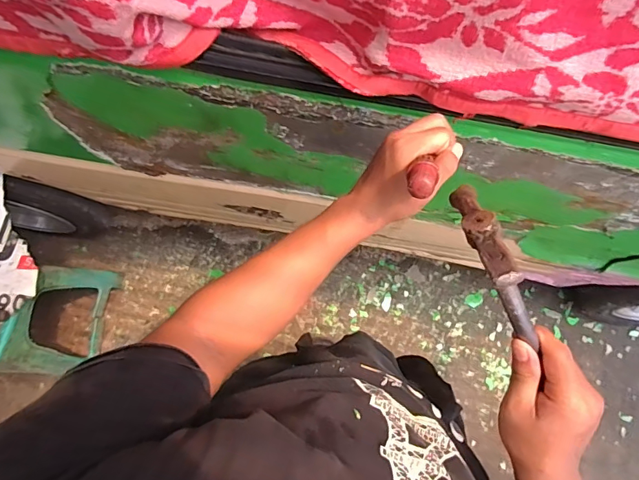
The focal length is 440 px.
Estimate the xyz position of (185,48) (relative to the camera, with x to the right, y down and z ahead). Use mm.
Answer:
(-147, -209, 477)

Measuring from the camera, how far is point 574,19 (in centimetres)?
39.5

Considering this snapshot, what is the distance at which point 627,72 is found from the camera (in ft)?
1.432

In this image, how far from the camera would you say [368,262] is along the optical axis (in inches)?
56.93

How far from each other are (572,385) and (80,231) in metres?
1.260

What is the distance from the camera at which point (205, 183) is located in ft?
2.754

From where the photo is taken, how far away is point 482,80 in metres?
0.450

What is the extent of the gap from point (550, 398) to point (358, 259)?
1.098m

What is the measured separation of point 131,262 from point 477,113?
120.2 centimetres

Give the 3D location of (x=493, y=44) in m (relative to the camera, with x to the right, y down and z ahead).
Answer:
(0.163, -0.183, 0.421)

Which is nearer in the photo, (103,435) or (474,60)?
(103,435)

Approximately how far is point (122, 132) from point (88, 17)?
11.71 inches

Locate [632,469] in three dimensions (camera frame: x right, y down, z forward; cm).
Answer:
(94.3, 69.0, 136.9)

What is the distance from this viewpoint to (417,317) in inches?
56.22

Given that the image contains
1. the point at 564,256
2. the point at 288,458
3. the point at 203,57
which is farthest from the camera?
the point at 564,256

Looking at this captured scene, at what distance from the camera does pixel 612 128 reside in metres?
0.507

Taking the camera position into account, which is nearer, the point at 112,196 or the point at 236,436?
the point at 236,436

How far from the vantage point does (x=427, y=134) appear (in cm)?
40.6

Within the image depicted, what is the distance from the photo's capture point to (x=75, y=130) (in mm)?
668

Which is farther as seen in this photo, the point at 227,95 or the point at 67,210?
the point at 67,210

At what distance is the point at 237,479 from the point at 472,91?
41.1cm

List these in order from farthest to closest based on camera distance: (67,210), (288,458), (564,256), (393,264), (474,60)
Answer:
(393,264) → (67,210) → (564,256) → (474,60) → (288,458)

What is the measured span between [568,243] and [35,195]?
47.48 inches
